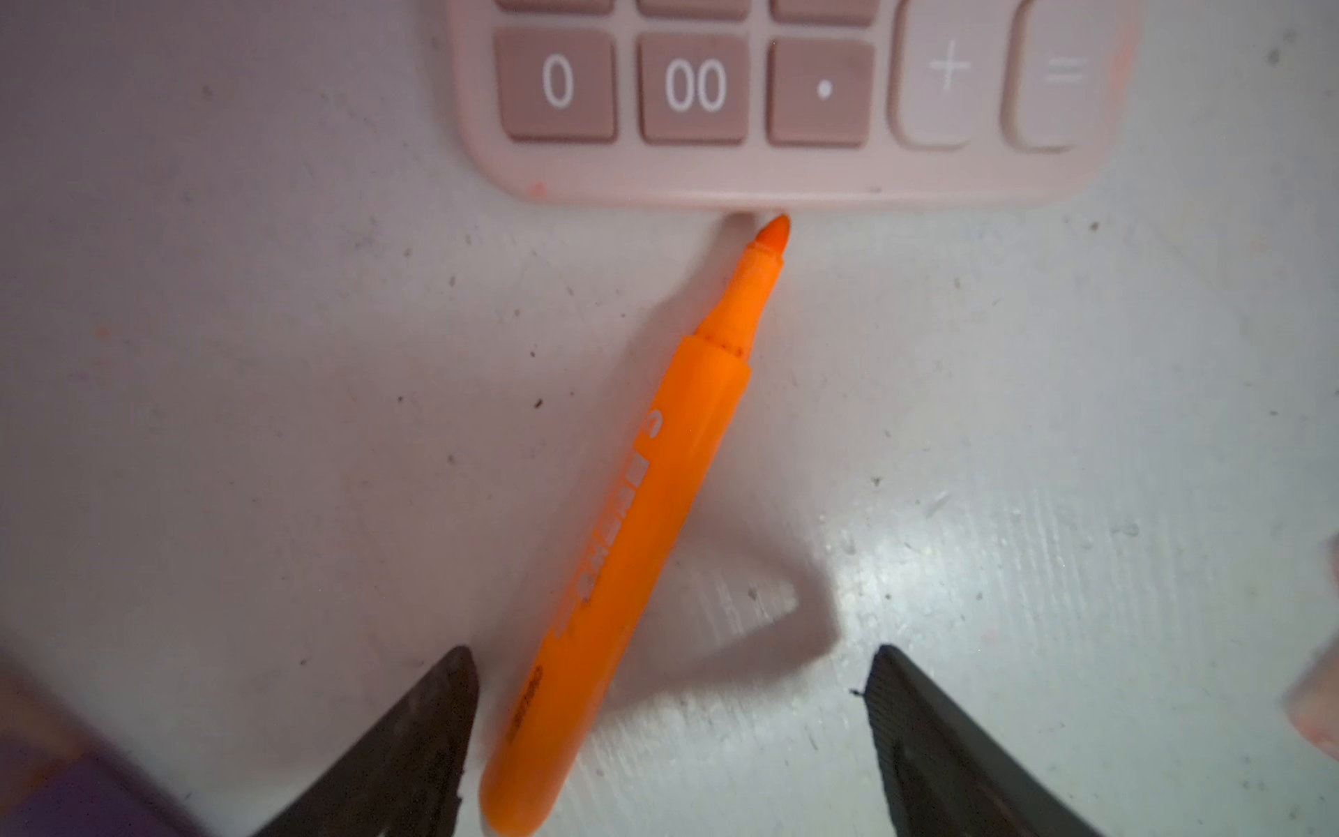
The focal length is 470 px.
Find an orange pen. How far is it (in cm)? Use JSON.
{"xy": [644, 515], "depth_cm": 8.5}
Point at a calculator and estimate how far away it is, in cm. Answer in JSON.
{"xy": [634, 102], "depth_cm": 7.6}
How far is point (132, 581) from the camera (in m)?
0.088
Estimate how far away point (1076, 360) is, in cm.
10.2
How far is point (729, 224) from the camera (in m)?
0.091
